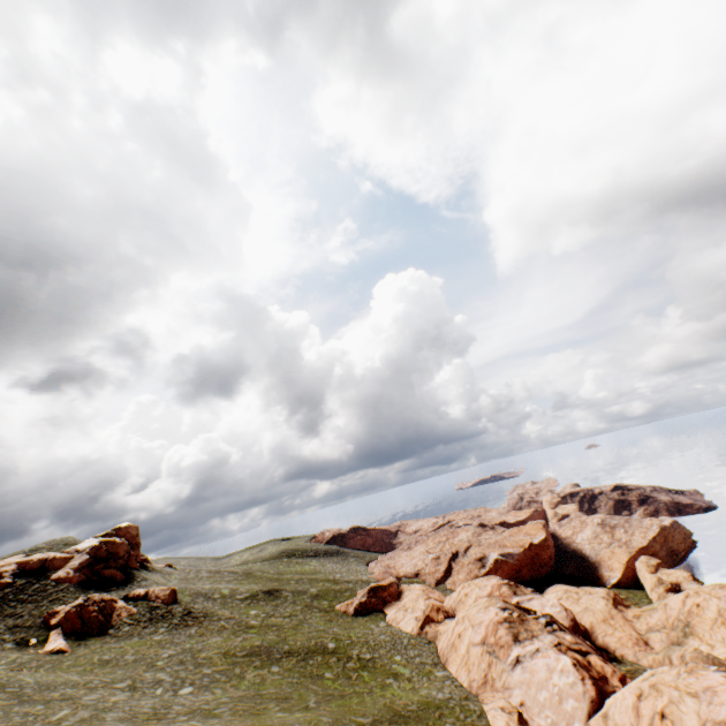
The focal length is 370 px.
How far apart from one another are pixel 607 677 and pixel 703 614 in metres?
22.0

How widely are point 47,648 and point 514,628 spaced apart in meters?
43.6

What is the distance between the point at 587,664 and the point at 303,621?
107 feet

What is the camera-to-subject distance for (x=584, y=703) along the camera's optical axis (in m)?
25.4

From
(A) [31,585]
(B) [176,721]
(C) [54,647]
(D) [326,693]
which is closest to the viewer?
(B) [176,721]

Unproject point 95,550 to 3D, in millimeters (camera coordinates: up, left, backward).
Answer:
(-25433, 35961, -49183)

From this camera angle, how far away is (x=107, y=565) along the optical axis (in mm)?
48834

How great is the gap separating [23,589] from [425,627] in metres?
47.2

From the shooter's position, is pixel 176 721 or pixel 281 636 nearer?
pixel 176 721

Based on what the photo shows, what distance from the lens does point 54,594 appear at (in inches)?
1669

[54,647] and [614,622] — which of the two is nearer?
[54,647]

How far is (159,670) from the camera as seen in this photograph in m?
32.0

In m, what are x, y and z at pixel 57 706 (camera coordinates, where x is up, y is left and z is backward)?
(-21.20, 18.74, -22.38)

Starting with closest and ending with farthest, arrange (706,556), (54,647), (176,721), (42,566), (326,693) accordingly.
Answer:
(176,721), (326,693), (54,647), (42,566), (706,556)

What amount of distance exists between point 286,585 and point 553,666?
46194mm

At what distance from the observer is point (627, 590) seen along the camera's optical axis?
208ft

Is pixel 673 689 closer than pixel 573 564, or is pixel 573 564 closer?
pixel 673 689

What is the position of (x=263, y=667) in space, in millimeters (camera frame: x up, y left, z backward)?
(-28343, 9212, -33821)

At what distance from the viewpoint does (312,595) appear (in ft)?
190

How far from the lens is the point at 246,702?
2667 centimetres

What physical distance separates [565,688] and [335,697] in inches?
675

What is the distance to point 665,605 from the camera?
1746 inches

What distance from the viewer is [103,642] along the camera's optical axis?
1453 inches
